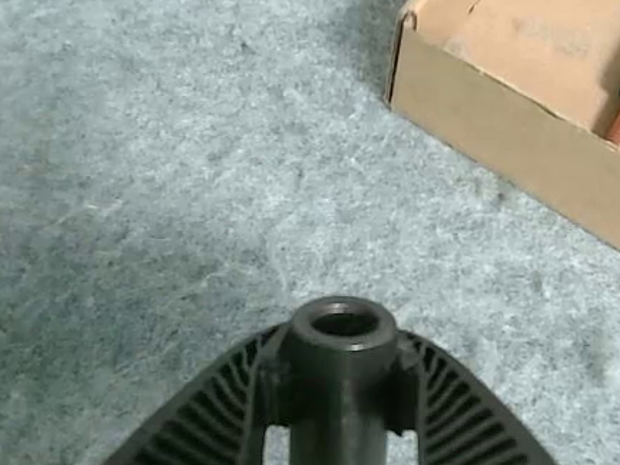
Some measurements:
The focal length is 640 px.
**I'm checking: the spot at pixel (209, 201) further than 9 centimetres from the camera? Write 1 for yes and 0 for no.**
1

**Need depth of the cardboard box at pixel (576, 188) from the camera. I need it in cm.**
Depth: 19.6 centimetres.

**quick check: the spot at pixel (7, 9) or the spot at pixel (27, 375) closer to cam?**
Going with the spot at pixel (27, 375).

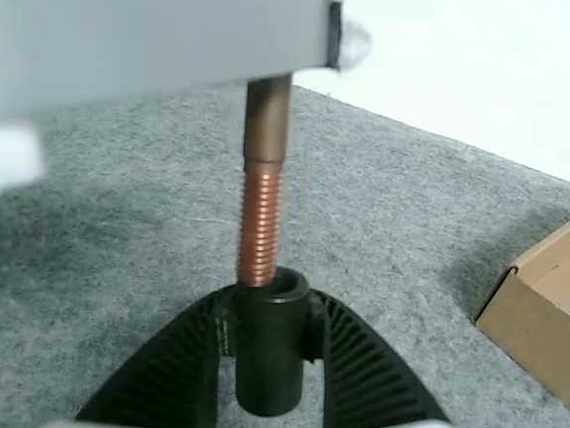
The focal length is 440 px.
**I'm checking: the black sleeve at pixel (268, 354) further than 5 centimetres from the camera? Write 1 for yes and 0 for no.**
1

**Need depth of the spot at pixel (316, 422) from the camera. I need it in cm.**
Depth: 20.7 centimetres.

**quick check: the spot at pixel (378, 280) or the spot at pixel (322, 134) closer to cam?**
Going with the spot at pixel (378, 280).

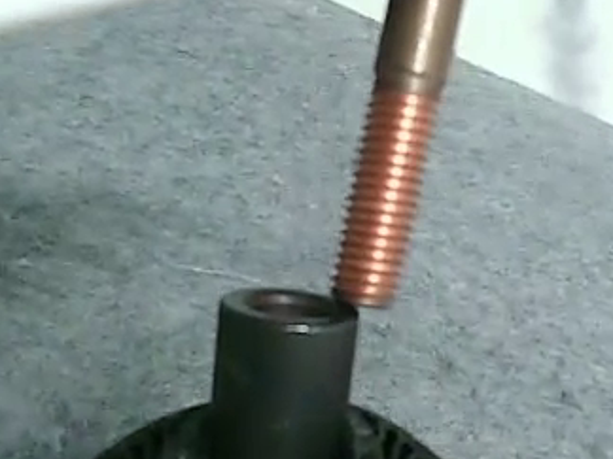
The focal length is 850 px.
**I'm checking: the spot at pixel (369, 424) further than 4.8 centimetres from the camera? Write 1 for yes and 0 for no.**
1

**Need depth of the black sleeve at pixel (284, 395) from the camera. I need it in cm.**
Depth: 10.2 centimetres.

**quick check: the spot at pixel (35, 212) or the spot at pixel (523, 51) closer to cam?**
Going with the spot at pixel (35, 212).

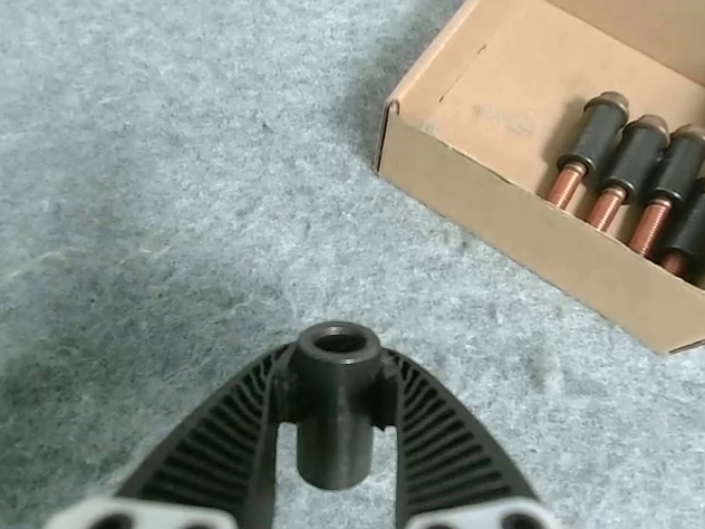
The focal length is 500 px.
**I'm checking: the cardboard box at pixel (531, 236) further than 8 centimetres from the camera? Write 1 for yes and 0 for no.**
1

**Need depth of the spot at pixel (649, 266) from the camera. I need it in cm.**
Depth: 17.0 centimetres.

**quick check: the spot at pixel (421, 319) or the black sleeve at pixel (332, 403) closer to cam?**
Going with the black sleeve at pixel (332, 403).

